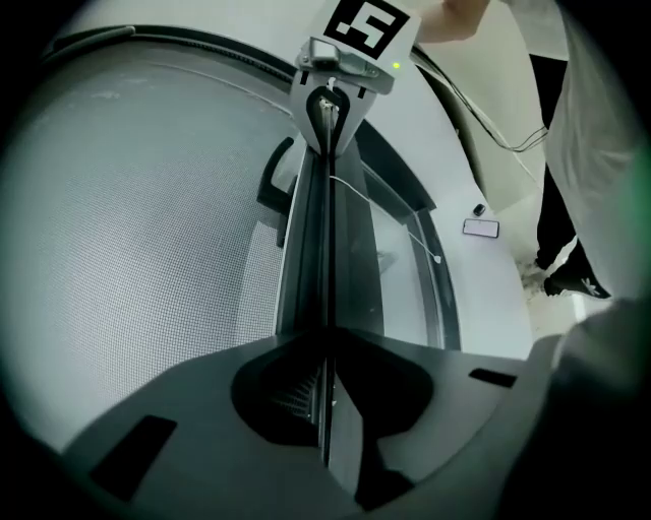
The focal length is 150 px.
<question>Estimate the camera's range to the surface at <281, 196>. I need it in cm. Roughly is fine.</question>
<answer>18cm</answer>
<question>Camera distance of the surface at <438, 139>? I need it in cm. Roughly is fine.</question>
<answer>46cm</answer>
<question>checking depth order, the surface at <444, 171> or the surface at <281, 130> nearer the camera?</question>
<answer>the surface at <281, 130></answer>
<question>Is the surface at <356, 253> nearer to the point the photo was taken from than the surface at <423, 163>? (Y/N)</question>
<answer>Y</answer>
